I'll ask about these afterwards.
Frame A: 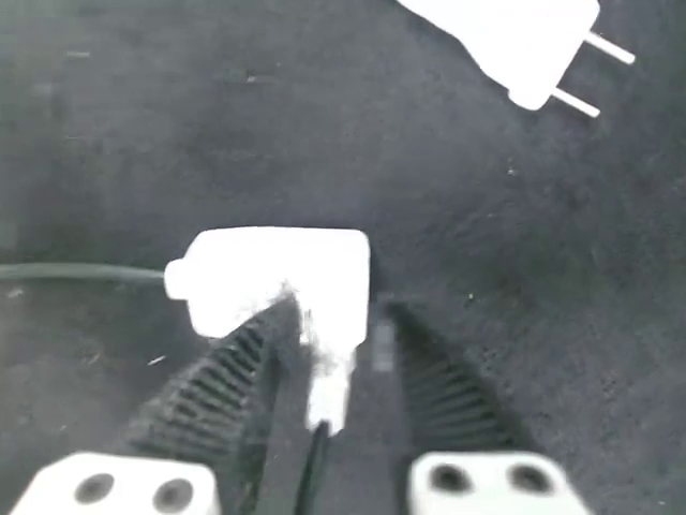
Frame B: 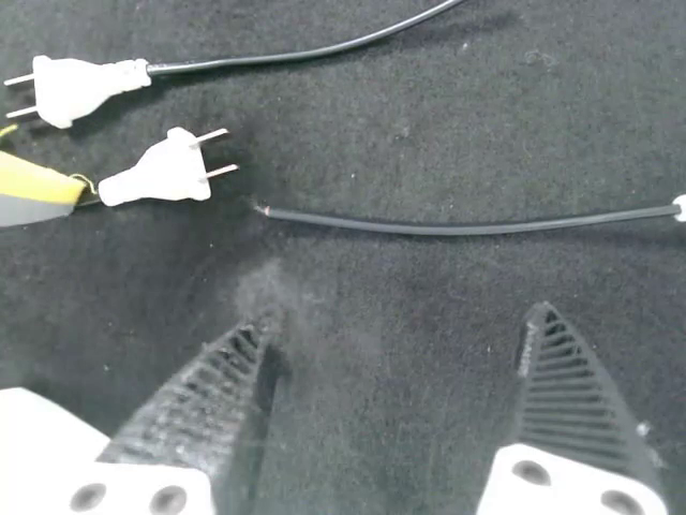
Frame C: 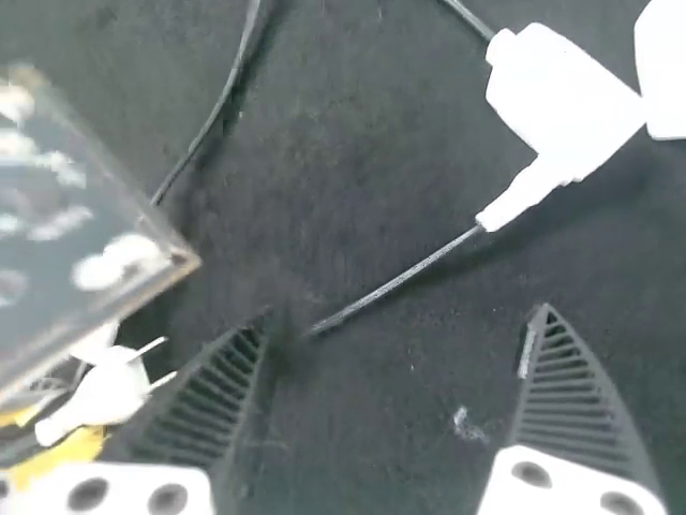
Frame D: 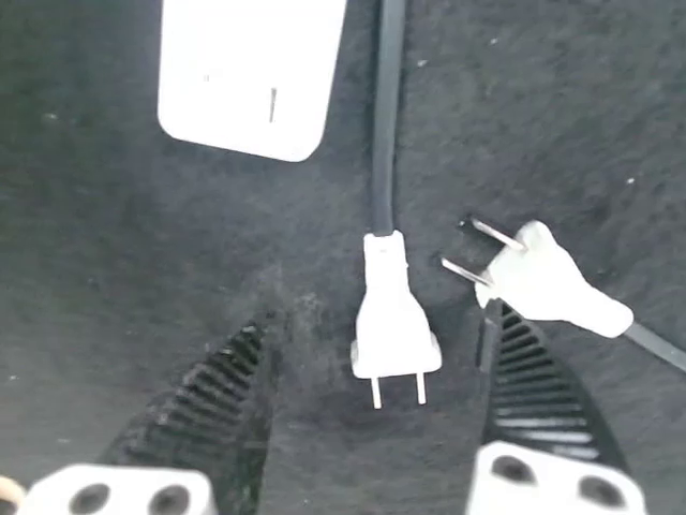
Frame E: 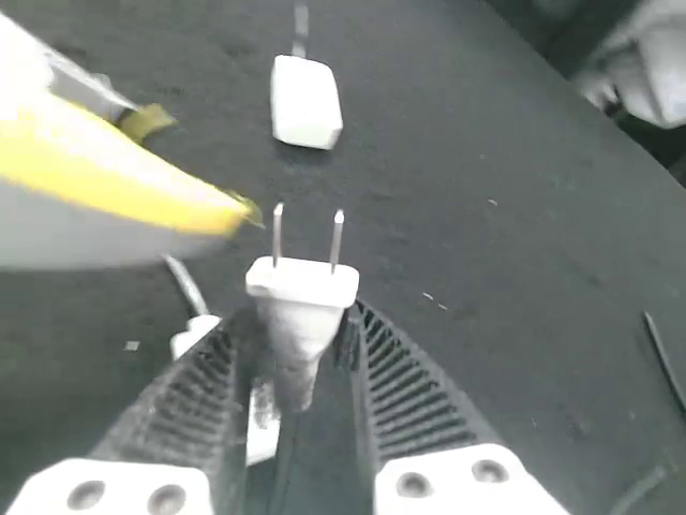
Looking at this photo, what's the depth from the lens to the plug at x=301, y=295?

Roughly 106 mm

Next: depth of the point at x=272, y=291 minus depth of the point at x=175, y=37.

Roughly -160 mm

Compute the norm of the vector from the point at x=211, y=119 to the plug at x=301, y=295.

Roughly 171 mm

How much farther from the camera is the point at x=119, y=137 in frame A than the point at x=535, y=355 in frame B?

23 mm

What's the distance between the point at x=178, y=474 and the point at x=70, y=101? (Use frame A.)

Roughly 102 mm

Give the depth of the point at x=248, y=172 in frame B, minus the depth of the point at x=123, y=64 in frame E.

-74 mm

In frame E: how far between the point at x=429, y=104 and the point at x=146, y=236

Roughly 261 mm

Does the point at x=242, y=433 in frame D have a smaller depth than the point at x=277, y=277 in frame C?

Yes

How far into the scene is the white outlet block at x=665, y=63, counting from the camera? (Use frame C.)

Roughly 170 mm

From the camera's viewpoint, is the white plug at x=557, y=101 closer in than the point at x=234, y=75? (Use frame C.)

Yes

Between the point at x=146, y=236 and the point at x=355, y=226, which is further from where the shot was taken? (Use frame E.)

The point at x=355, y=226

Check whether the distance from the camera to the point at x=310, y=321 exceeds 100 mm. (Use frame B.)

Yes

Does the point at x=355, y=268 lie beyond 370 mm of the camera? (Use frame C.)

No

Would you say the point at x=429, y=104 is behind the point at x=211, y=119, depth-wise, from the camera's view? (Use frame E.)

Yes

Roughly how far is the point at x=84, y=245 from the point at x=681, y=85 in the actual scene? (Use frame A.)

Roughly 167 mm

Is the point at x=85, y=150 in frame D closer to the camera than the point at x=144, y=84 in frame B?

Yes

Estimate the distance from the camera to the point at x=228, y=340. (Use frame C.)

Roughly 111 mm

